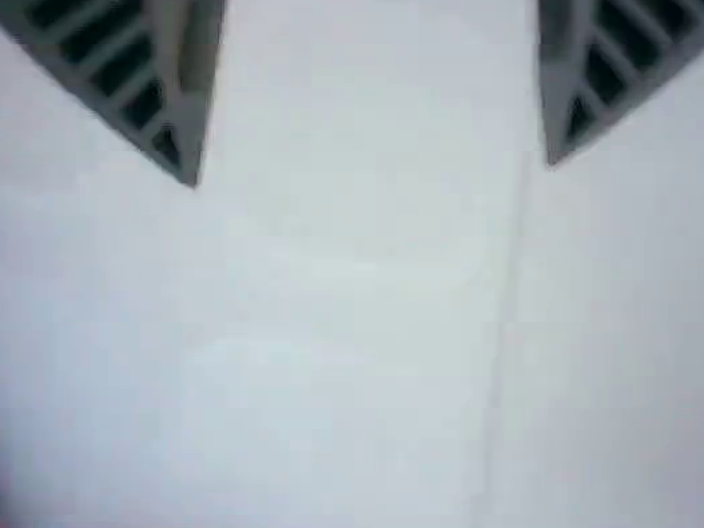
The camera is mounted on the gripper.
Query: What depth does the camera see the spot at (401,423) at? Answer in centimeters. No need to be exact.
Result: 24 centimeters
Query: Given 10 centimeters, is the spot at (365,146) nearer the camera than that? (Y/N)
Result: N
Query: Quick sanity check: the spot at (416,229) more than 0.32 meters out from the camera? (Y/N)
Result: N
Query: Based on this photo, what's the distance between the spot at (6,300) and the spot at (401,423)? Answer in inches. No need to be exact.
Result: 7 inches
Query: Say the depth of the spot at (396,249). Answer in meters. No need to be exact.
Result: 0.24 meters
